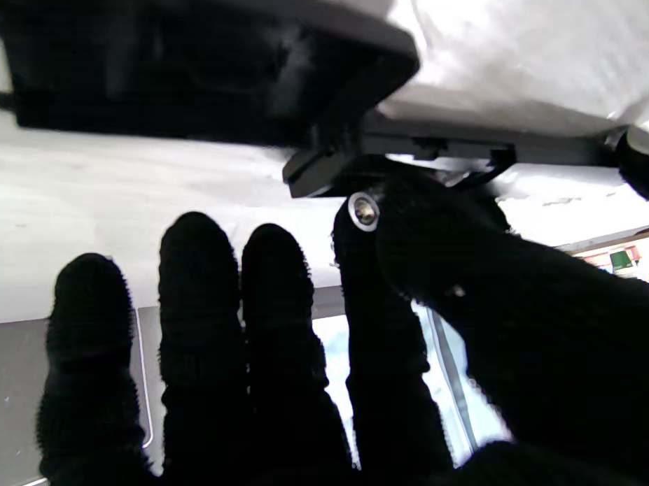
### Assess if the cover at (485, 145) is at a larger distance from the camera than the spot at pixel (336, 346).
no

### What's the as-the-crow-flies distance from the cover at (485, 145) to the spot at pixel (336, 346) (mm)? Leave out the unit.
576

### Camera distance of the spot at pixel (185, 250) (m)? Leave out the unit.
0.090

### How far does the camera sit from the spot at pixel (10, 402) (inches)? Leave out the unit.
13.0

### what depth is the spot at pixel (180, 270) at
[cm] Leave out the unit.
8.9

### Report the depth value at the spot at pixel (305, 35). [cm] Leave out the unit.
6.0

